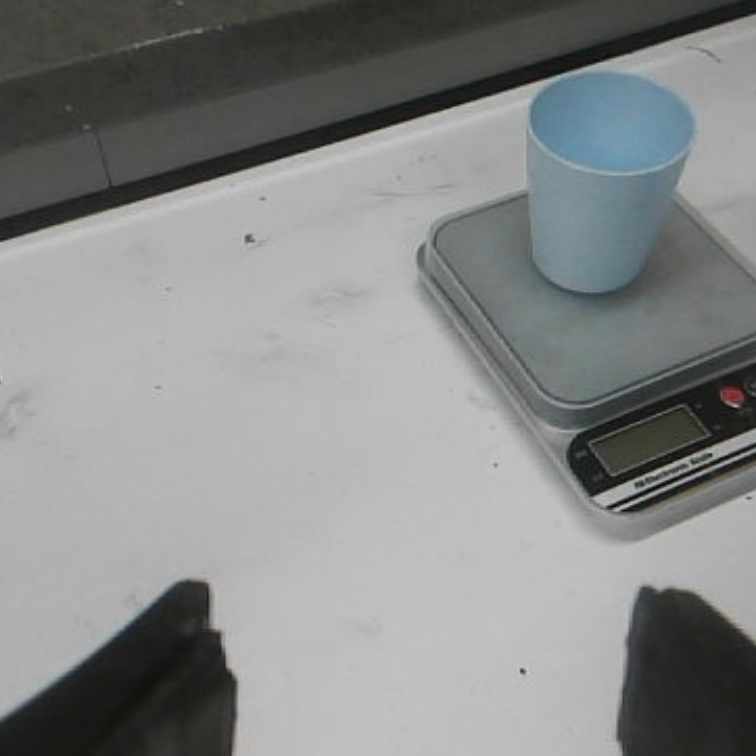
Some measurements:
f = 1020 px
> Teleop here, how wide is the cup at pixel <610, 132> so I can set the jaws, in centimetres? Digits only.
6.7
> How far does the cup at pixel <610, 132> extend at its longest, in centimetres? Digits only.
10.1
